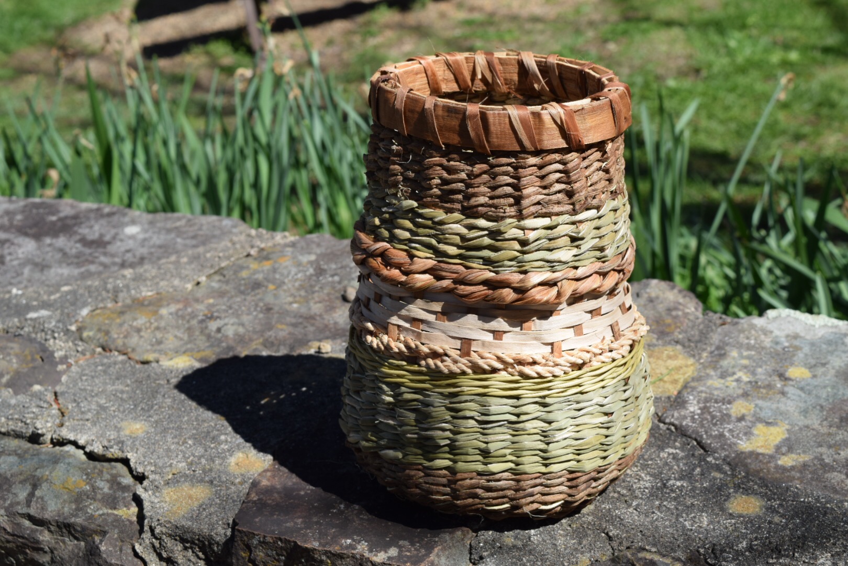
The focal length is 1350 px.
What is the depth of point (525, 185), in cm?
73.2
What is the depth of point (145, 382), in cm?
100.1
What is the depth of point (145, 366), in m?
1.024
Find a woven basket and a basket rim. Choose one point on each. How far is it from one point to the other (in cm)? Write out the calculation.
Woven basket: at (496, 286), depth ≈ 74.3 cm
Basket rim: at (500, 124), depth ≈ 71.9 cm
Difference in the image plane ≈ 8.6 cm
Depth difference = 74.3 − 71.9 = 2.4 cm
Distance = √(difference in the image plane² + depth difference²) = √(8.6² + 2.4²) = 8.9 cm
